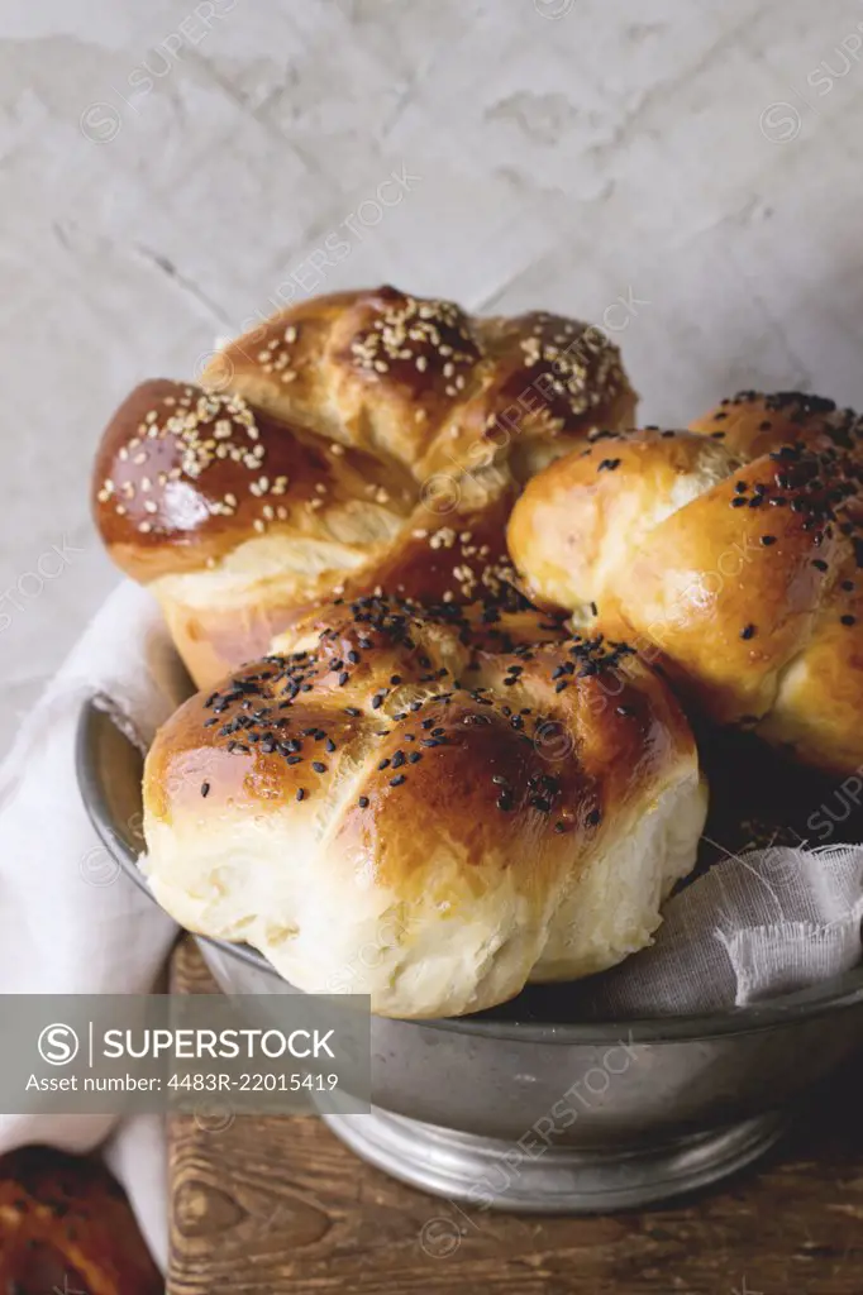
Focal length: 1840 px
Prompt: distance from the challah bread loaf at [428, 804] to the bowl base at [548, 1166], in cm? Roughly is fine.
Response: 11

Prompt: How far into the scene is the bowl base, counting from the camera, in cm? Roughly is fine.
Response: 43

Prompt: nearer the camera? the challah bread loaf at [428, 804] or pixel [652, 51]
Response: challah bread loaf at [428, 804]

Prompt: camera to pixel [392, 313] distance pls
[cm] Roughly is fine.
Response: 49

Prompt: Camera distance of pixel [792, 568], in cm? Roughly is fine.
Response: 41

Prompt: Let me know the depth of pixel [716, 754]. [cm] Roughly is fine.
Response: 45

